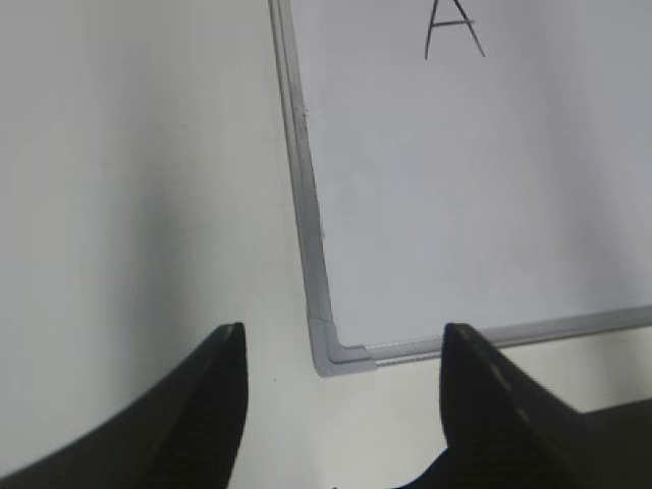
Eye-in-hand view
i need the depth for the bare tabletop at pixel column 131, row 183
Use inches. 17.0in
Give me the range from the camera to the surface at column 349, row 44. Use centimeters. 47.4cm
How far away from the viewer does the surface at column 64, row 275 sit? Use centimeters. 40.9cm
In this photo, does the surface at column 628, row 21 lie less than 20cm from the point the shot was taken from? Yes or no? no
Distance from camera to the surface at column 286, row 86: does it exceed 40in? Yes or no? no
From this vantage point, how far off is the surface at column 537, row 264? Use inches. 17.4in
